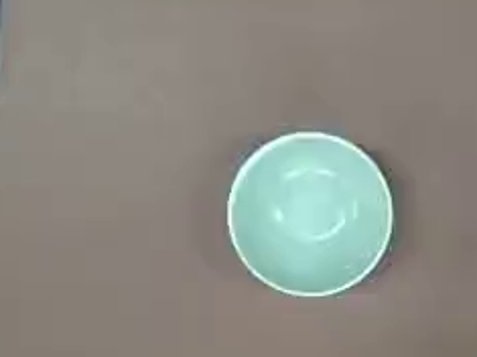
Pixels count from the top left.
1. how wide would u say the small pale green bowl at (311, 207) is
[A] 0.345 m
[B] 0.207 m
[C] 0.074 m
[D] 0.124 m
D
